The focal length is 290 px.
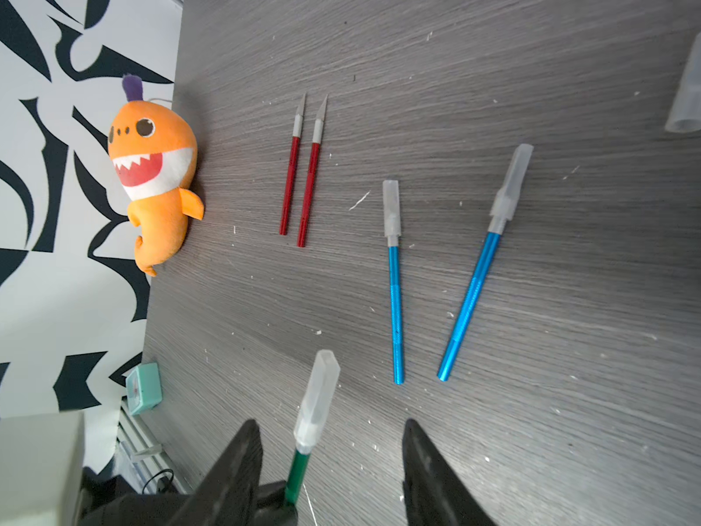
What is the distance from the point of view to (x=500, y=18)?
0.200 meters

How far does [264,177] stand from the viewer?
343 millimetres

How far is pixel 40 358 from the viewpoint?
0.465 m

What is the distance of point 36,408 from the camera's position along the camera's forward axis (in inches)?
18.54

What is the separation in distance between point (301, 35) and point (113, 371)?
2.092 feet

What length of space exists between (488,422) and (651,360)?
0.282 feet

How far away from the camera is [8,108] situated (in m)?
0.404

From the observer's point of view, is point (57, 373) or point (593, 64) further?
point (57, 373)

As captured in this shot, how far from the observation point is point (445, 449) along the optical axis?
0.201 meters

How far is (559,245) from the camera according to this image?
17.3 centimetres

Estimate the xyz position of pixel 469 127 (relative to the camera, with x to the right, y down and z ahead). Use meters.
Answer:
(0.081, -0.087, 0.207)

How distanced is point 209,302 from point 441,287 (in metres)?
0.323

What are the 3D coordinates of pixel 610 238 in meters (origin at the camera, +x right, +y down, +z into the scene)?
(0.135, -0.012, 0.161)

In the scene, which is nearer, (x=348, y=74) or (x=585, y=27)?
(x=585, y=27)

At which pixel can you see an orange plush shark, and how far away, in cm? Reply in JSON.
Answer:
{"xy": [153, 181], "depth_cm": 37.5}

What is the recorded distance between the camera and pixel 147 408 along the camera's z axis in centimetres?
46.8

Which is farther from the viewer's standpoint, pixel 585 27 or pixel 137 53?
pixel 137 53

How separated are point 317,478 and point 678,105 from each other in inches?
13.10
